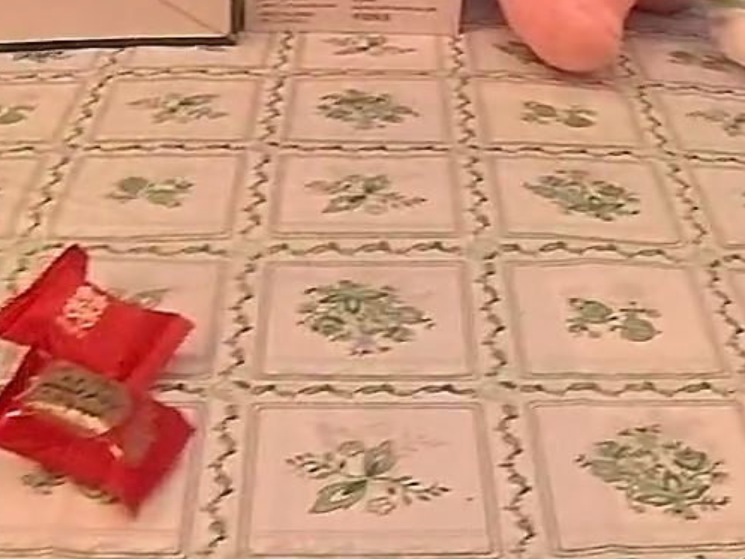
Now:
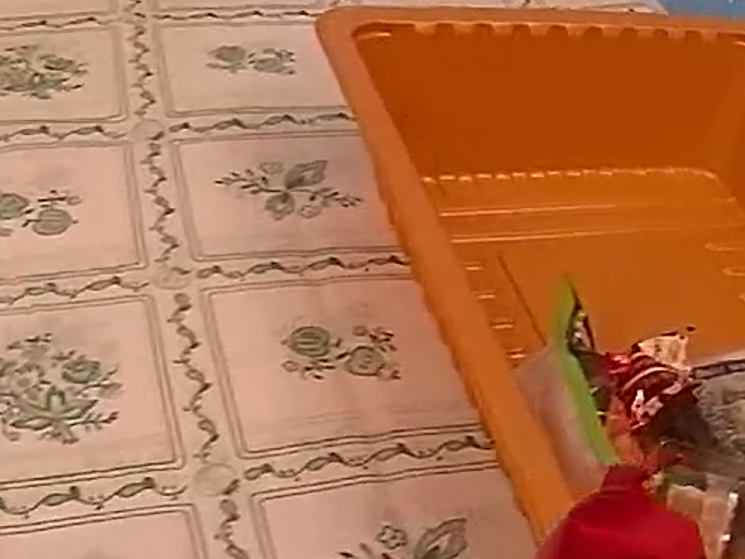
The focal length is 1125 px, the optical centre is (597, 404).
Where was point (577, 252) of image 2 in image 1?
out of view
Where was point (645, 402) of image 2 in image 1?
out of view
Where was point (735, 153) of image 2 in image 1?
out of view
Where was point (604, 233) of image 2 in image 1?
out of view
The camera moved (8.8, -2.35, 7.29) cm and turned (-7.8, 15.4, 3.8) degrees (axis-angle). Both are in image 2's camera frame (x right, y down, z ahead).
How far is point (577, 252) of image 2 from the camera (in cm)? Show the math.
Match in image 1: out of view, so can't triangulate
Estimated depth: about 44.1 cm
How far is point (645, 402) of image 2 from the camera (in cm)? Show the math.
Match in image 1: out of view, so can't triangulate
Estimated depth: about 35.6 cm
